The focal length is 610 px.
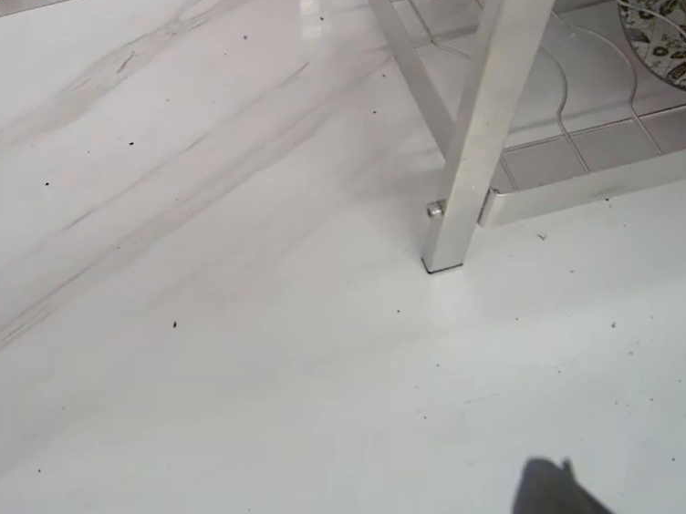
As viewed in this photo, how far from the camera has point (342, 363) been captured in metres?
0.341

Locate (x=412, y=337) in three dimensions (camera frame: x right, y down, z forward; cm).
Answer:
(3.2, 3.7, 34.9)

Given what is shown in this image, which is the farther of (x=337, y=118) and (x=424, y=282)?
(x=337, y=118)

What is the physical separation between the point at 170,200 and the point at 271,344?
109 mm

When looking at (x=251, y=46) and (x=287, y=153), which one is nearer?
(x=287, y=153)

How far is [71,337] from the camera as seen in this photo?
33.8 centimetres

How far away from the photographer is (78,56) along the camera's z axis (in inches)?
16.69

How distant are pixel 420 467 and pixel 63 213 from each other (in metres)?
0.246

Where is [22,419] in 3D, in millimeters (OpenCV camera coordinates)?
(-174, 82, 320)

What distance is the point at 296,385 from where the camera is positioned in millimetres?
335

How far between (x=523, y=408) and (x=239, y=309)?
0.148m

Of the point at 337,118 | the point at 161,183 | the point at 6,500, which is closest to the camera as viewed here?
the point at 6,500

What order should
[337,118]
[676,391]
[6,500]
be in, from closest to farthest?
[6,500]
[676,391]
[337,118]

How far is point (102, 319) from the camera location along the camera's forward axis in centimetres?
34.4

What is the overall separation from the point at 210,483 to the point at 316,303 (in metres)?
0.102

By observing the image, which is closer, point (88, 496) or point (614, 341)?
point (88, 496)

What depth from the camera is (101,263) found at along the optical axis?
0.357 metres

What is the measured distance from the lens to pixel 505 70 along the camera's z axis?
0.759 ft

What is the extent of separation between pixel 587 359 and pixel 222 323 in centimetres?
18.5

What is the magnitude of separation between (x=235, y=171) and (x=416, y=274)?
12.4cm

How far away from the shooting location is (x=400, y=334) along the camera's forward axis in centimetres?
34.9

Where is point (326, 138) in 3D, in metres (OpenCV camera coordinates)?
(-0.014, -0.073, 0.400)

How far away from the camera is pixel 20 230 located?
364mm
